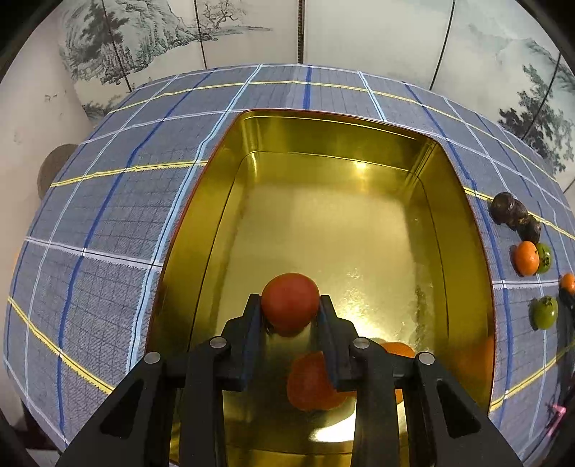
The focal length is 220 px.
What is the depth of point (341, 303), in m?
0.134
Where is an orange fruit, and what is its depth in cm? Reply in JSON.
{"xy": [290, 297], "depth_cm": 10.5}
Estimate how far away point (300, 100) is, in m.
0.258
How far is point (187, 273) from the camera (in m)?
0.115
